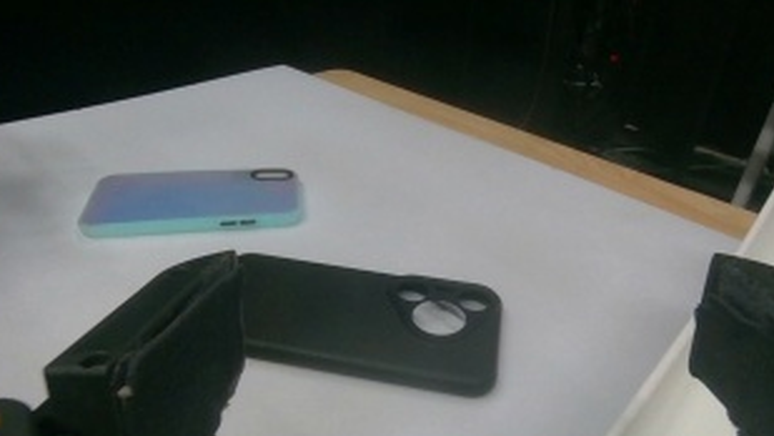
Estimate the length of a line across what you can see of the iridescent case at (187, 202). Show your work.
Real span ~ 14.9 cm
Edges: (85, 207), (300, 197)
Span in pixels = sqrt((300 - 85)**2 + (207 - 197)**2) = 215 px
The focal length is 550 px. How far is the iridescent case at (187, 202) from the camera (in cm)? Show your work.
Depth = focal length * real span / span in pixels = 550 * 14.9 / 215 = 38.1 cm
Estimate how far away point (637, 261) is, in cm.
36.2
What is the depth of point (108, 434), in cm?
6.4
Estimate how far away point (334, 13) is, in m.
1.414
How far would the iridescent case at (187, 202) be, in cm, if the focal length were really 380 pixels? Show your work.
Depth = focal length * real span / span in pixels = 380 * 14.9 / 215 = 26.3 cm
